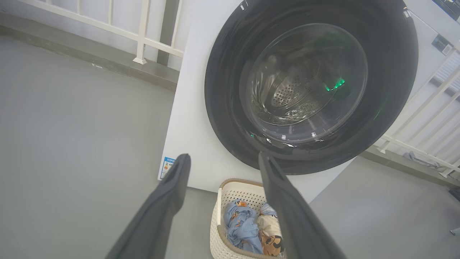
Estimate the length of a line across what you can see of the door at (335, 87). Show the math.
Real size ≈ 46.7 cm
Opposite edges: (204, 87), (412, 87)
Size in pixels = 412 − 204 = 208 px
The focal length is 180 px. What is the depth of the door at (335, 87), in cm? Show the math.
Distance = focal length × real size ÷ size in pixels = 180 × 46.7 ÷ 208 = 40.4 cm
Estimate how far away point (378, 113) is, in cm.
42.6
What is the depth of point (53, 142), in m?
0.561
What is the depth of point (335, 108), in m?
0.486
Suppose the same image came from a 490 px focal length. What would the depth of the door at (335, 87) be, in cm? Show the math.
Distance = focal length × real size ÷ size in pixels = 490 × 46.7 ÷ 208 = 110.0 cm
